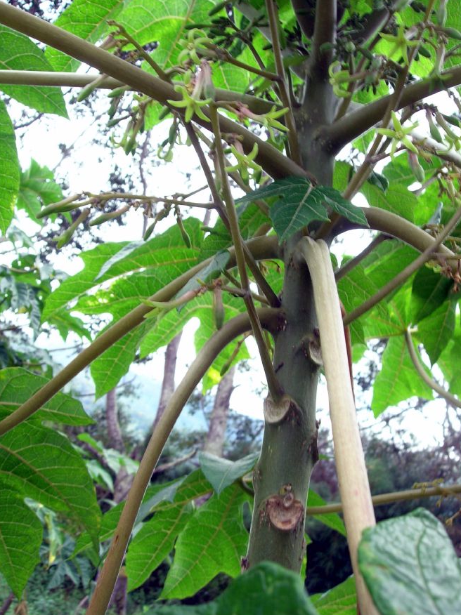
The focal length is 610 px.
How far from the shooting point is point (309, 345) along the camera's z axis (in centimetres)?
57

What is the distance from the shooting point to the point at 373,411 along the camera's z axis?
45.0 inches

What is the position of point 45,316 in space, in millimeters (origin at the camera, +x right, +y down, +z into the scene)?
(-259, 13, 858)

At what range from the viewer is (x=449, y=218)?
90 cm

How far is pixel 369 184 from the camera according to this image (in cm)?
84

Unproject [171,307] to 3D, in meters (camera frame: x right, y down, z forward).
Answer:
(-0.05, 0.00, 0.50)

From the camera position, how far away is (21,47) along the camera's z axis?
0.70 metres

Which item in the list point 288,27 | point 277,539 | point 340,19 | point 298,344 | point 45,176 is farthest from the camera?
point 45,176

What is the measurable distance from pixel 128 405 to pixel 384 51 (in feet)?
27.1

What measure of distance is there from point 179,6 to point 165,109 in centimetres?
50

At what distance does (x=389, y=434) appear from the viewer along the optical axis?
20.7 feet

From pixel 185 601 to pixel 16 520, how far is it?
185 inches

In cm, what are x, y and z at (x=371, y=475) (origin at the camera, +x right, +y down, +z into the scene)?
(124, 148, 539)

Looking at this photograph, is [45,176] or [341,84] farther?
[45,176]

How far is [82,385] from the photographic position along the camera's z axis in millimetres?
9473

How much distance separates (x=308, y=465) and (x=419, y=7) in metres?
0.47

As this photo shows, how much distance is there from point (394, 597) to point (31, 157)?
281 centimetres

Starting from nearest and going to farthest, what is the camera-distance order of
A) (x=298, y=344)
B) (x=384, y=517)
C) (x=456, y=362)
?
(x=298, y=344) < (x=456, y=362) < (x=384, y=517)

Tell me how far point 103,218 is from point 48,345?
10.5m

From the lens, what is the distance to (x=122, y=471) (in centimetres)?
560

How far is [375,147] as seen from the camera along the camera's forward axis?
0.54 metres

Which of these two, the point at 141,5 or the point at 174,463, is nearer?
the point at 141,5

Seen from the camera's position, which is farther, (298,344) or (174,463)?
(174,463)
